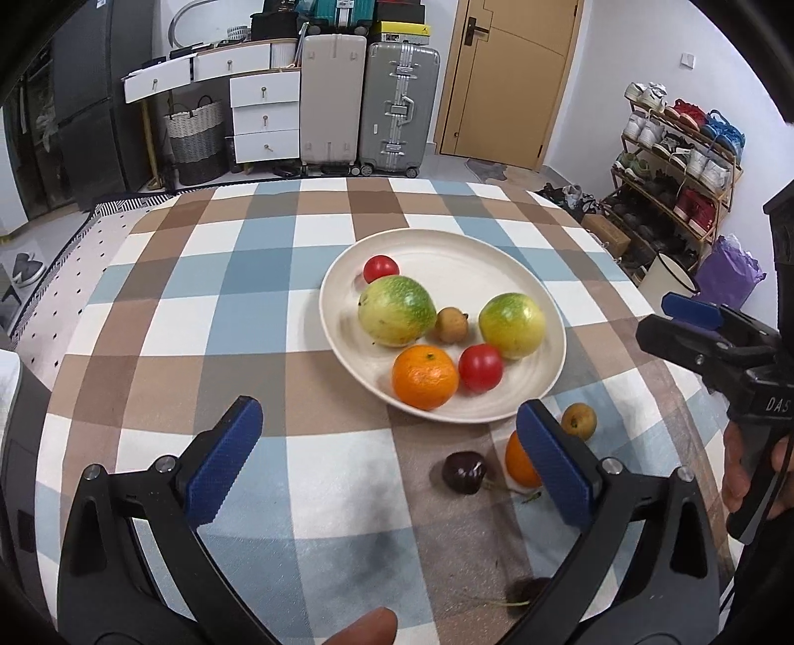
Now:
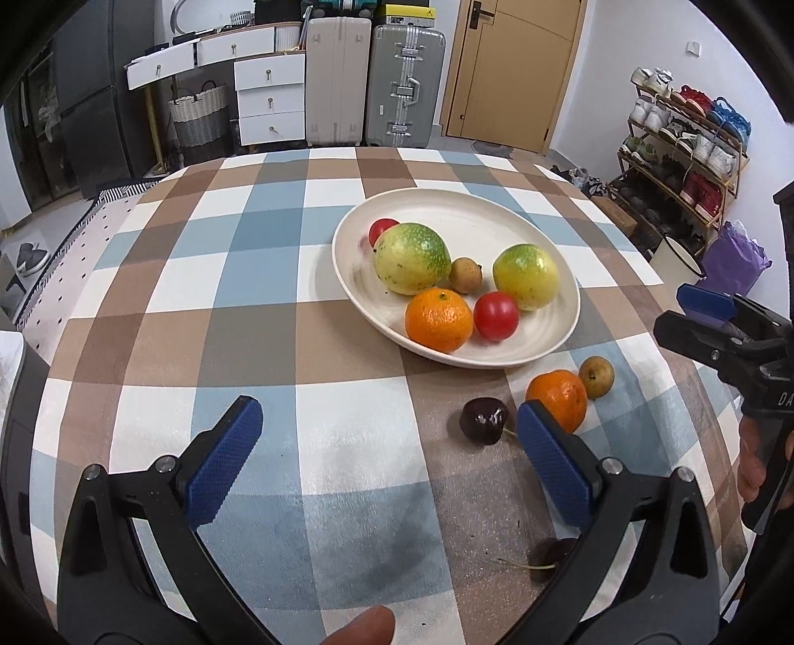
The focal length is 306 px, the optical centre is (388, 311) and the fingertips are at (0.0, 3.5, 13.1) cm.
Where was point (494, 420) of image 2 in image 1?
[473, 474]
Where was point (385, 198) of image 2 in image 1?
[375, 240]
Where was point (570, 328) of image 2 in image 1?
[556, 374]
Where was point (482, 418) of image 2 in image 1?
[462, 471]
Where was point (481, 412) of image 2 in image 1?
[462, 466]
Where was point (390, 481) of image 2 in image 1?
[375, 526]
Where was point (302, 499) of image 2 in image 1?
[295, 542]
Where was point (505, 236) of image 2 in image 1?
[494, 277]
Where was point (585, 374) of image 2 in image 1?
[567, 422]
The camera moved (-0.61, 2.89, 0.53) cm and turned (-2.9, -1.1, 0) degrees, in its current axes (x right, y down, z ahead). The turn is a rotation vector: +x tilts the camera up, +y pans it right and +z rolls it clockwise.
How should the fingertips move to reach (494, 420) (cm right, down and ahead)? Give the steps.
Match in image 1: (473, 474)
Lens distortion: too large to triangulate
Depth ≈ 16.7 cm
Right of the camera ≈ 6.3 cm
Down from the camera ≈ 6.5 cm
Offset = (right, down, depth) - fingertips = (6.3, 6.5, 16.7) - (0.0, 3.5, 13.1) = (6.3, 3.0, 3.6) cm
Between the fingers? no
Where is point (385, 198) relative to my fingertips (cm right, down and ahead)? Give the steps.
Match in image 1: (375, 240)
Lens distortion: too large to triangulate
Depth ≈ 30.4 cm
Right of the camera ≈ -0.3 cm
Down from the camera ≈ -11.8 cm
Offset = (right, down, depth) - fingertips = (-0.3, -11.8, 30.4) - (0.0, 3.5, 13.1) = (-0.3, -15.3, 17.3) cm
Between the fingers? no
